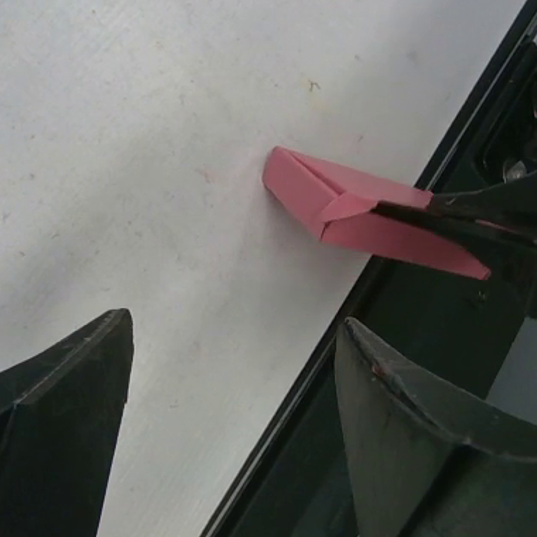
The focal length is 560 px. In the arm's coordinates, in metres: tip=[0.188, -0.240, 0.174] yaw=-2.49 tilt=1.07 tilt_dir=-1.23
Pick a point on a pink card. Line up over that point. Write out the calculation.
Pink card: at (332, 197)
Going straight down, the gripper lands at: (95, 322)
Gap right in the picture ~ 0.094 m
Gap up in the picture ~ 0.062 m
Picture right, in the arm's axes = (cos(yaw), sin(yaw)) = (cos(-2.49), sin(-2.49)) = (-0.795, -0.606)
Picture up, in the arm's axes = (-sin(yaw), cos(yaw)) = (0.606, -0.795)
Move = gap right * picture right + gap up * picture up = 0.094 * (-0.795, -0.606) + 0.062 * (0.606, -0.795) = (-0.037, -0.106) m
New position = tip + move = (0.188, -0.240) + (-0.037, -0.106) = (0.151, -0.346) m
Length of the move = sqrt((-0.037)**2 + (-0.106)**2) = 0.112 m
Lined up before the move (within 0.02 m)? 0.112 >= 0.02, so no
